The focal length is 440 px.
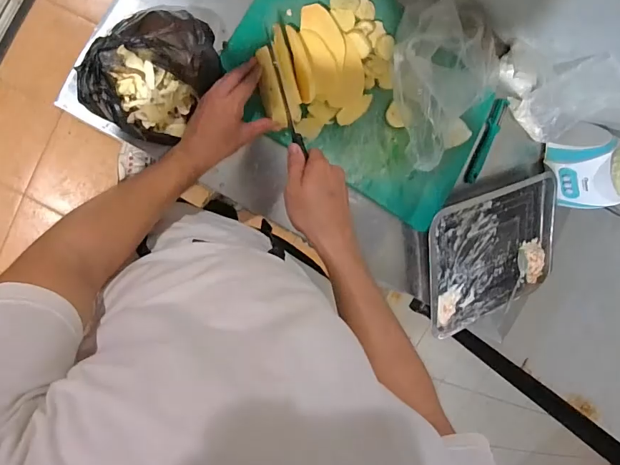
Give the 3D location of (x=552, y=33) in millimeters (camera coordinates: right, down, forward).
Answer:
(419, -305, 596)

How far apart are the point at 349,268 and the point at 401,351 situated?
0.369 ft

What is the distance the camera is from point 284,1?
577 mm

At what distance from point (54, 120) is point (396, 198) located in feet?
3.649

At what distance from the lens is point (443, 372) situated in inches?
82.08

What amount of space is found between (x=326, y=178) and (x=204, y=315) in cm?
25.8

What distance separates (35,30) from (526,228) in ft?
4.866

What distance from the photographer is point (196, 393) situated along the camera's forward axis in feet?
0.706

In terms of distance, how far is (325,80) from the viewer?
0.615 metres

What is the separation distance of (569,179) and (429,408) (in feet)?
2.009

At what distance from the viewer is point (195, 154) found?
0.514m

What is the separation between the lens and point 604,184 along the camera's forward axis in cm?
73.2

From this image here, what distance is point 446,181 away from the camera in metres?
0.748

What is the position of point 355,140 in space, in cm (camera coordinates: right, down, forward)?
(7.3, -14.0, 67.1)

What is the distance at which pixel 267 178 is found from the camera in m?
0.720

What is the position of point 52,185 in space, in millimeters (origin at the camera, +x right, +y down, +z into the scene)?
(-846, -145, 1273)

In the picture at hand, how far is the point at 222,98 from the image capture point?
1.735 ft
